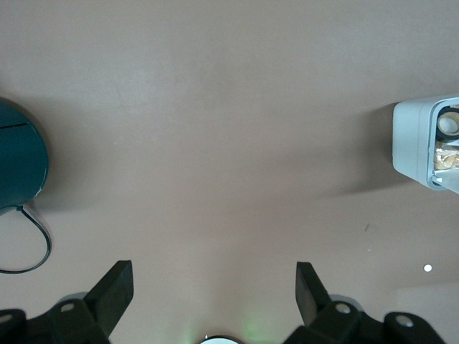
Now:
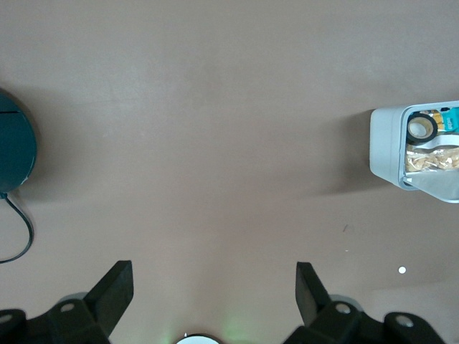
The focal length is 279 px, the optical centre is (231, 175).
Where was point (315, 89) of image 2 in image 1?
[334, 84]
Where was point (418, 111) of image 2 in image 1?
[449, 105]
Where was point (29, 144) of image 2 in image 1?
[40, 156]
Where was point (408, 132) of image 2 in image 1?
[438, 128]
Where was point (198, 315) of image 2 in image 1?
[218, 318]
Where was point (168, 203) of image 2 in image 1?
[184, 208]
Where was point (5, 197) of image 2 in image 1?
[21, 209]
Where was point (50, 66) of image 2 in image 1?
[56, 74]
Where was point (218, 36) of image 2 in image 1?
[228, 33]
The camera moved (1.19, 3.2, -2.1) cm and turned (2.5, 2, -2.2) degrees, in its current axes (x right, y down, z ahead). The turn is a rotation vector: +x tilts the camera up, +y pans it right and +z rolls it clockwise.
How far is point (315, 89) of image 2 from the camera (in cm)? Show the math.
Match in image 1: (334, 84)
Lens distortion: small
With the camera's turn undone = (334, 84) rotated by (-2.5, -2, 2.2) degrees = (325, 102)
Disparity in y = 102 - 89 = 13 px
Pixels from centre = 102 - 175 = -73 px
Depth = (focal length · move down - pixels from centre · move ahead) / disparity = (279 · 3.2 - (-73) · (-2.1)) / 13 = (892.8 - 153.3) / 13 = 739.5 / 13 = 56.9 cm
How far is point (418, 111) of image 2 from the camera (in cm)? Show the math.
Match in image 1: (449, 105)
Lens distortion: small
With the camera's turn undone = (449, 105) rotated by (-2.5, -2, 2.2) degrees = (434, 127)
Disparity in x = 434 - 418 = 16 px
Pixels from centre = 434 - 231 = 203 px
Depth = (focal length · move right - pixels from centre · move ahead) / disparity = (279 · 1.19 - 203 · (-2.1)) / 16 = (332.01 - (-426.3)) / 16 = 758.31 / 16 = 47.4 cm
